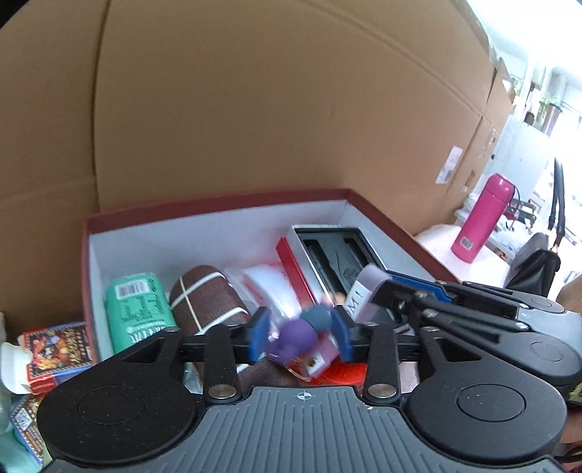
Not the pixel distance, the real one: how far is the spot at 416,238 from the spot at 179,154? roughly 54.1 cm
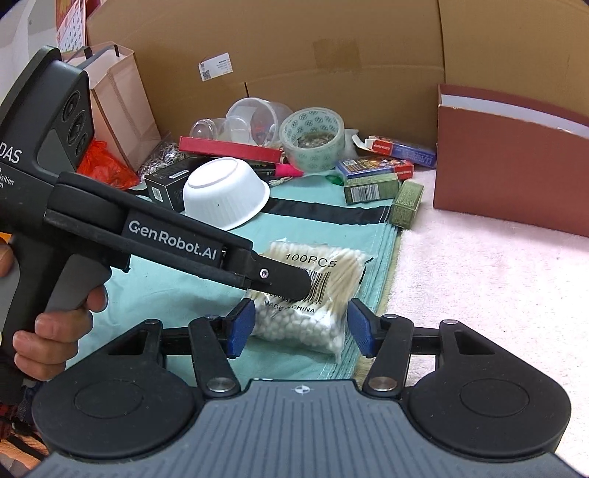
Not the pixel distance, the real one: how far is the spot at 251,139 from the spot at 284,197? roughly 12.9 cm
